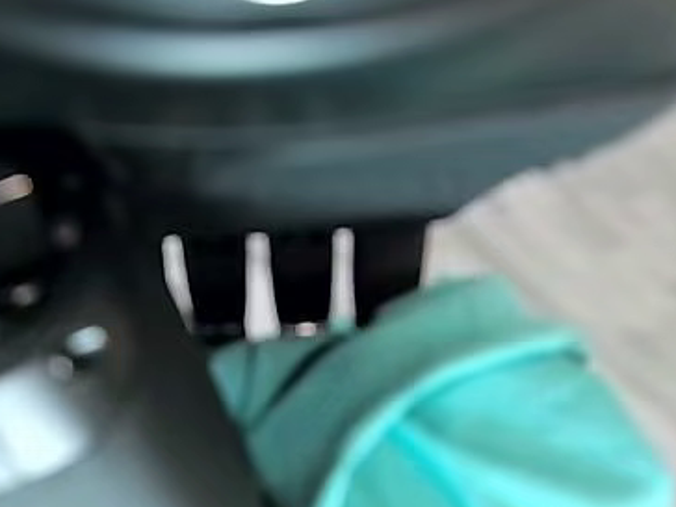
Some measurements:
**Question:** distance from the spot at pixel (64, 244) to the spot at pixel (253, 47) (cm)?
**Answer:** approx. 2.6 centimeters

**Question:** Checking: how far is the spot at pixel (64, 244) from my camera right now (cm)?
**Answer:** approx. 5.4 centimeters

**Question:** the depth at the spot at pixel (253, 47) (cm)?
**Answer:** approx. 5.3 centimeters

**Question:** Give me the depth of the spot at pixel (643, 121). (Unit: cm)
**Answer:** approx. 7.0 centimeters

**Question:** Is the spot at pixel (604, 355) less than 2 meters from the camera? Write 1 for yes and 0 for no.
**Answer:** 1

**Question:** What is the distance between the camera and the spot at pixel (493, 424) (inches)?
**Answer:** approx. 3.7 inches

